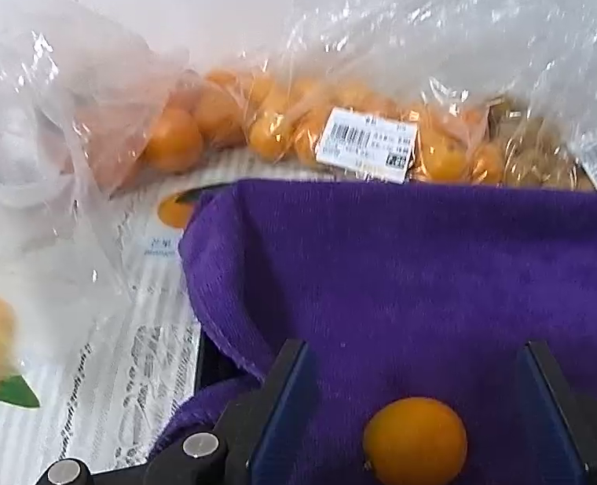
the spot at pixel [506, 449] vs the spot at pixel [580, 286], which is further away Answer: spot at pixel [580, 286]
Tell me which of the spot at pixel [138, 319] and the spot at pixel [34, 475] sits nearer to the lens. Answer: spot at pixel [34, 475]
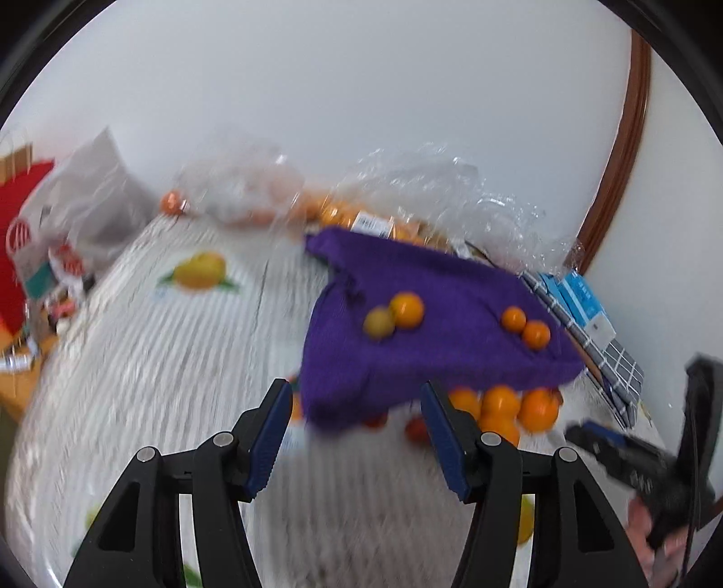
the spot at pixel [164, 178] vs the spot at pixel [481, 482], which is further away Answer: spot at pixel [164, 178]
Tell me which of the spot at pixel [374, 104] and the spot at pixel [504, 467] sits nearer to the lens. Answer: spot at pixel [504, 467]
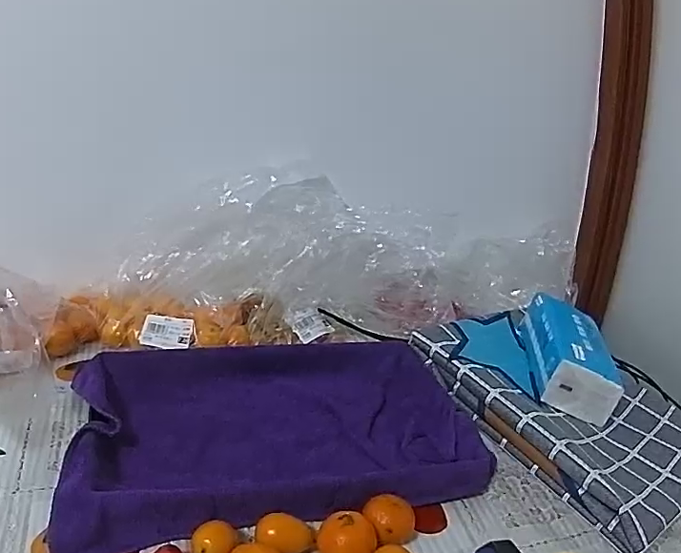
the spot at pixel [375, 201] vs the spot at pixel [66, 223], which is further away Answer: spot at pixel [375, 201]
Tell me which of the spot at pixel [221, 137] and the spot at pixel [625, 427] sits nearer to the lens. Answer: spot at pixel [625, 427]
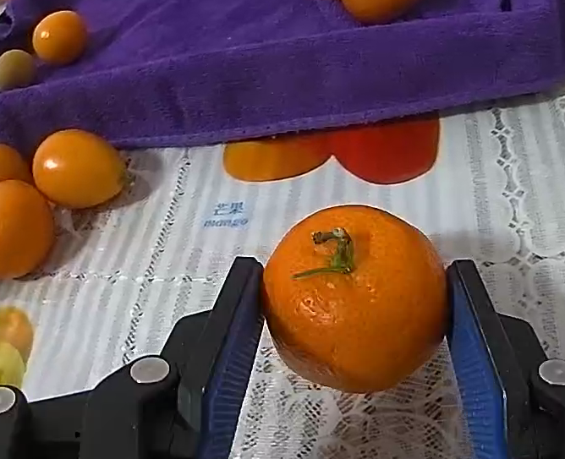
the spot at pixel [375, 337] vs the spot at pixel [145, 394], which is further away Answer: spot at pixel [375, 337]
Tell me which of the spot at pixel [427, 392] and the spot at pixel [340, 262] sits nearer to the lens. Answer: spot at pixel [340, 262]
